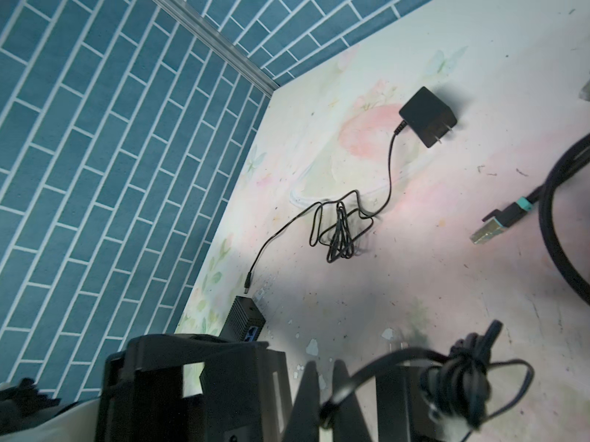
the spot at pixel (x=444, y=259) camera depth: 20.0 centimetres
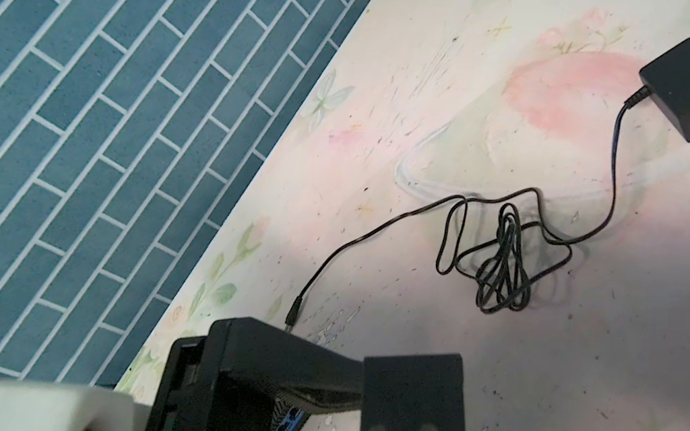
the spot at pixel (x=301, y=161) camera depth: 60.7 centimetres
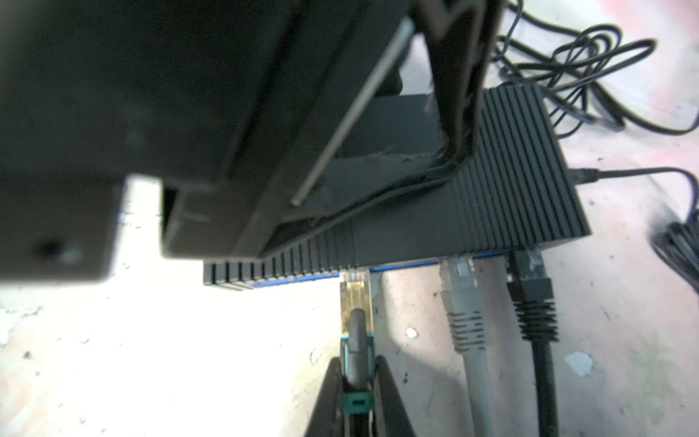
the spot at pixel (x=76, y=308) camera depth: 10.0 centimetres
